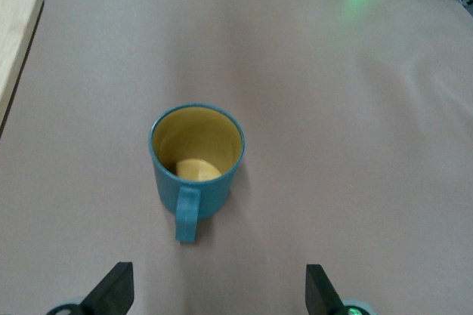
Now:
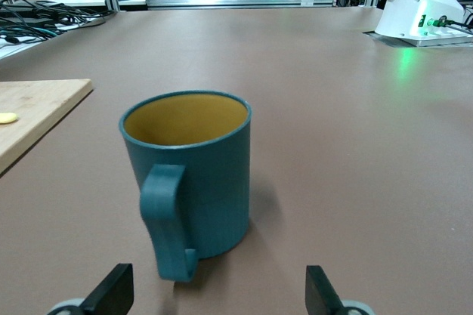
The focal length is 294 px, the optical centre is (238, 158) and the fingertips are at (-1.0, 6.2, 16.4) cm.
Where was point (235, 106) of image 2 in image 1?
[230, 124]
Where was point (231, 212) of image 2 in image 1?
[220, 194]
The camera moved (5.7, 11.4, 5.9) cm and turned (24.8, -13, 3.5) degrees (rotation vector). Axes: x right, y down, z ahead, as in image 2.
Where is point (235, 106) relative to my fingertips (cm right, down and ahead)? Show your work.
In image 1: (230, 124)
Lens distortion: small
With the camera's turn undone = (230, 124) rotated by (-24.8, 13, -3.5) degrees = (302, 254)
Parallax in y = 254 - 106 = 148 px
Pixels from centre = 254 - 158 = 96 px
Depth = (focal length * move down - pixels from centre * move ahead) / parallax = (294 * 11.4 - 96 * 5.9) / 148 = (3351.6 - 566.4) / 148 = 2785.2 / 148 = 18.8 cm
Right of the camera = (x - centre x) * depth / focal length = (235 - 238) * 18.8 / 294 = -0.2 cm
Down from the camera = (y - centre y) * depth / focal length = (106 - 158) * 18.8 / 294 = -3.3 cm
Offset = (right, down, depth) - fingertips = (-0.2, -3.3, 18.8) - (-1.0, 6.2, 16.4) = (0.8, -9.5, 2.4) cm
If I closed now, would that point be between the fingertips? no
